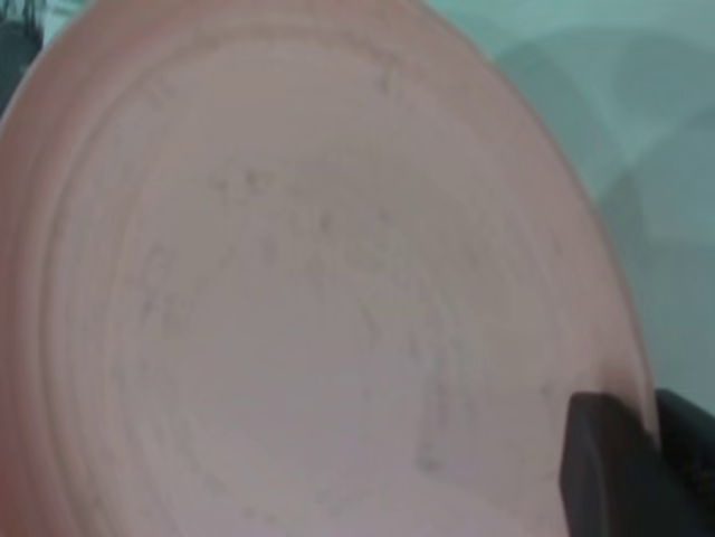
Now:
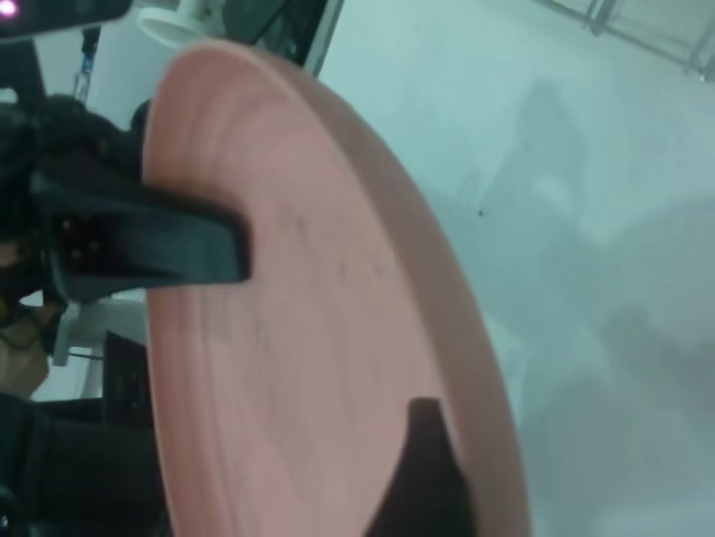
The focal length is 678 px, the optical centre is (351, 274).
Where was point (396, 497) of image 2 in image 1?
on the gripper
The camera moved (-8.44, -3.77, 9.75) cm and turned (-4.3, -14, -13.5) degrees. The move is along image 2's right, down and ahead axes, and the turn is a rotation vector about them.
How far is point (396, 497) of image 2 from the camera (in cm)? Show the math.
Match in image 1: it moves with the camera, so can't triangulate
Estimated depth: about 9.0 cm
